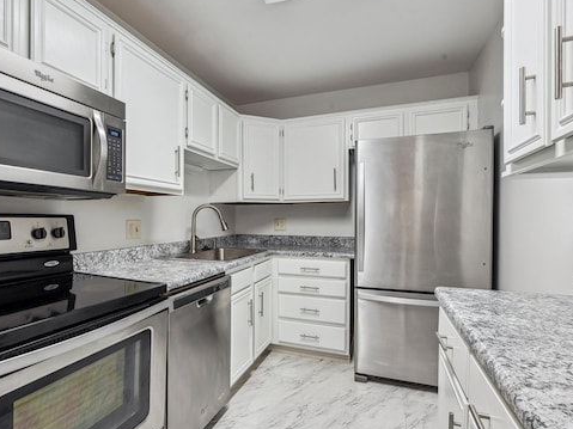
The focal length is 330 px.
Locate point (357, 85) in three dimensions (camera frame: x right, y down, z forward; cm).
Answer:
(65, -121, 321)

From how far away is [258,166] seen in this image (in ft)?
9.79

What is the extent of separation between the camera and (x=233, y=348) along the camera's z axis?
211 cm

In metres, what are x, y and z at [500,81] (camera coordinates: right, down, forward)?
(1.29, -0.81, 2.16)

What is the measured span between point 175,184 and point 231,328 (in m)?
0.95

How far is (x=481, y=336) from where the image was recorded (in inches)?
32.3

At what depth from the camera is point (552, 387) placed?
59 cm

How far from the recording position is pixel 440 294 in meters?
1.31

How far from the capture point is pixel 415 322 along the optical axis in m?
2.29

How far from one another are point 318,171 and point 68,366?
239 centimetres

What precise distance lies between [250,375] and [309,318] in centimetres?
64

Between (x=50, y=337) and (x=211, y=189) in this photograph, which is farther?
(x=211, y=189)

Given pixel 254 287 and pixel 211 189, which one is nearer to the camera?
pixel 254 287

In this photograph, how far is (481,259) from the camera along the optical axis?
7.14ft

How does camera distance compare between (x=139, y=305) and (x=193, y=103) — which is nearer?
(x=139, y=305)

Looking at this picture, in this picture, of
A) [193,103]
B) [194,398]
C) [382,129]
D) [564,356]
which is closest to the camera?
[564,356]

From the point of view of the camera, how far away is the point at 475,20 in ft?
7.32

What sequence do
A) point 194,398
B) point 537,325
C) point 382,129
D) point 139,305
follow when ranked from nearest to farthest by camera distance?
1. point 537,325
2. point 139,305
3. point 194,398
4. point 382,129

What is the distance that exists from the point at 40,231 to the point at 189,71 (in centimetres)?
195

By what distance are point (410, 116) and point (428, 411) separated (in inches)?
81.1

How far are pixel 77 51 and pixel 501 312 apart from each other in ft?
5.88

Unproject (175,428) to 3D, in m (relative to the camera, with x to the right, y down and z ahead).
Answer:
(-0.49, 0.94, 1.41)

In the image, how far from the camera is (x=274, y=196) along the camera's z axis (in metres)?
3.04
